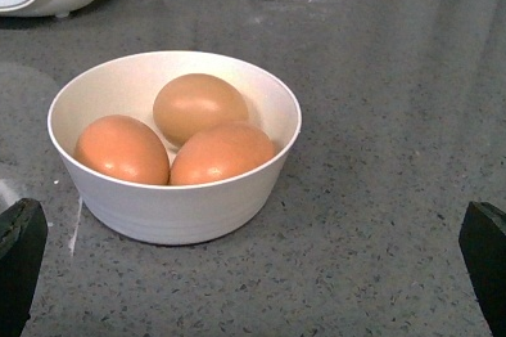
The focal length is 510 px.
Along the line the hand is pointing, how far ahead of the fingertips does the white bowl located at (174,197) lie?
3.0 inches
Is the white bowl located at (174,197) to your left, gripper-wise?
yep
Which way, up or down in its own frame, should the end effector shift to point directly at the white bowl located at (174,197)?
down
